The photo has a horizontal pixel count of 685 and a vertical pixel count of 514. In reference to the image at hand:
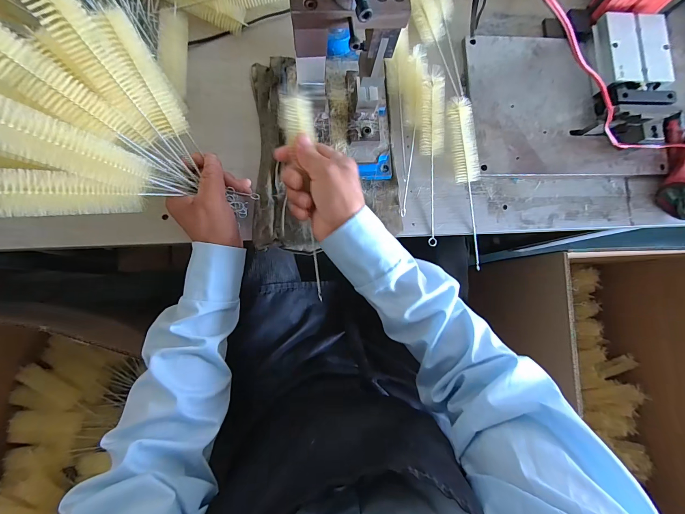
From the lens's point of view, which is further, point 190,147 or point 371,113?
point 371,113

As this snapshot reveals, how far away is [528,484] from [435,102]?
44.3 centimetres

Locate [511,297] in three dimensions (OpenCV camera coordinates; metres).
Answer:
(0.348, 0.083, 0.647)

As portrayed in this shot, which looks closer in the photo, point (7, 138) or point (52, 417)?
point (7, 138)

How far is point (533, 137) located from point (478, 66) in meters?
0.139

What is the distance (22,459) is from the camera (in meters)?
0.573

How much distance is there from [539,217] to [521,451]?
0.347 metres

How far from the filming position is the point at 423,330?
341mm

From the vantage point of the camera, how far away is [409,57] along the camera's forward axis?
1.499 ft

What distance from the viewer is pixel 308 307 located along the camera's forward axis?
56.1cm

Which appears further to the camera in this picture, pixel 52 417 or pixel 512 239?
pixel 512 239

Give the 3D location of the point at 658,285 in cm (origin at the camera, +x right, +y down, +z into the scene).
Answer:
(78.0, 7.0, 77.4)

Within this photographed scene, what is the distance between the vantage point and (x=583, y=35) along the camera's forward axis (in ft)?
1.665

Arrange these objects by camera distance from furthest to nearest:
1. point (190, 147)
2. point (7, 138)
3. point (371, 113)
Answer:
point (371, 113) → point (190, 147) → point (7, 138)

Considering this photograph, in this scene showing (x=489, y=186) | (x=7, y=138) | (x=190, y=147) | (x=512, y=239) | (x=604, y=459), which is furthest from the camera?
(x=512, y=239)

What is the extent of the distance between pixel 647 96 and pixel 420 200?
14.55 inches

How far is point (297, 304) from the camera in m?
0.550

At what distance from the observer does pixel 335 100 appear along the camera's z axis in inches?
16.30

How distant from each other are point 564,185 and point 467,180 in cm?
16.4

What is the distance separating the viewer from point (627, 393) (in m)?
0.758

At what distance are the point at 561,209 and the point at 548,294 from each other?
0.156 m

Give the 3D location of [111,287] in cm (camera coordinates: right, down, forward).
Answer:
(-77.6, 10.2, 105.3)

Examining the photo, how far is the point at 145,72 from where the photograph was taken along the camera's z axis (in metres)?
0.325
